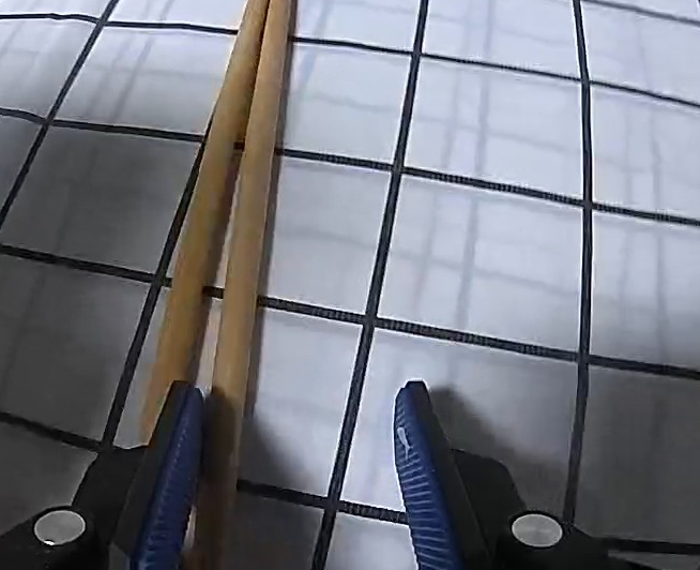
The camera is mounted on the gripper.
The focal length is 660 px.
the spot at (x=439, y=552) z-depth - 8.4 cm.
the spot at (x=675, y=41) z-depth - 17.7 cm.
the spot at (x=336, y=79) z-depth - 16.7 cm.
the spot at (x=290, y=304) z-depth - 14.1 cm.
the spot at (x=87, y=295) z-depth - 14.1 cm.
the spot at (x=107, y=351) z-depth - 13.5 cm.
